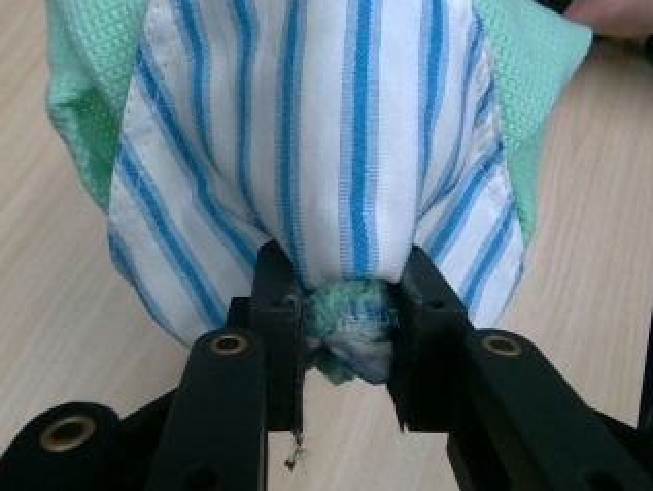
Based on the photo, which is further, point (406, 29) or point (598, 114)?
point (598, 114)

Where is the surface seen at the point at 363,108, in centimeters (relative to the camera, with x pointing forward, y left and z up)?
(7.8, -0.6, 2.4)

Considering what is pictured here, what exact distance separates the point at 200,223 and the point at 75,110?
0.147 feet

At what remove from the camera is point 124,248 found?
103 mm

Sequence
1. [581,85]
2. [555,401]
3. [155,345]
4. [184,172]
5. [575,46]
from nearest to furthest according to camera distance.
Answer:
[555,401]
[184,172]
[575,46]
[155,345]
[581,85]

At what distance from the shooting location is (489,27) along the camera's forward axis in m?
0.102

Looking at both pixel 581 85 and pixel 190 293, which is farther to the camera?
pixel 581 85

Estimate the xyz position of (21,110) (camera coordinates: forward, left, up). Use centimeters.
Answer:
(25.1, 18.0, 8.0)

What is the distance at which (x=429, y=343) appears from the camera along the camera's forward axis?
7.7 cm

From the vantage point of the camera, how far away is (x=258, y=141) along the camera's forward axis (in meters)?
0.085

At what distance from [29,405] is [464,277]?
0.215 m

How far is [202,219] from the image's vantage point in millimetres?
103

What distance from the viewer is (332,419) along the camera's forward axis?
0.751ft

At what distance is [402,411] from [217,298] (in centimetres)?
5.0

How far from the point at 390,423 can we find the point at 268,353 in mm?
178

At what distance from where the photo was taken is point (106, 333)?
8.74 inches

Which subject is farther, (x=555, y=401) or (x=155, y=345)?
(x=155, y=345)

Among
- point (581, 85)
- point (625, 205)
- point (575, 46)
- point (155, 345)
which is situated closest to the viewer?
point (575, 46)

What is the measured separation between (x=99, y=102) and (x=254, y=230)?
53 millimetres

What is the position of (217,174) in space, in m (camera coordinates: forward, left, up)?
(0.097, 0.024, 0.016)

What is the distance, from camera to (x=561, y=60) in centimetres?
11.8

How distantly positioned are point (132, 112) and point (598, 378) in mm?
277

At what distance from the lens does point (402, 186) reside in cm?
8.2
